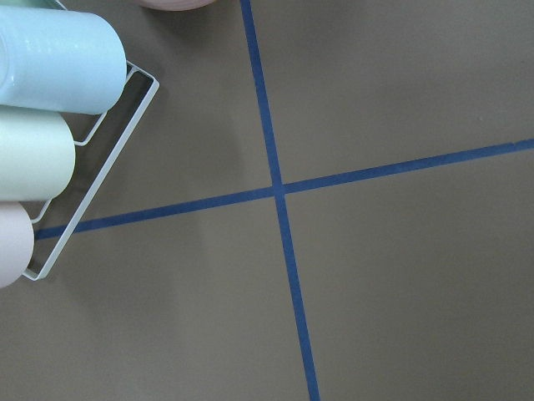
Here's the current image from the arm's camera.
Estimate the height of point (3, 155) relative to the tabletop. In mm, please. Its height is 130 mm.
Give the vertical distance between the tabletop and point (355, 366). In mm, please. It's 0 mm up.
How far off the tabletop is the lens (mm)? The camera is at 381 mm.
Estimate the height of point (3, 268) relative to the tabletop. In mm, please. Its height is 101 mm.
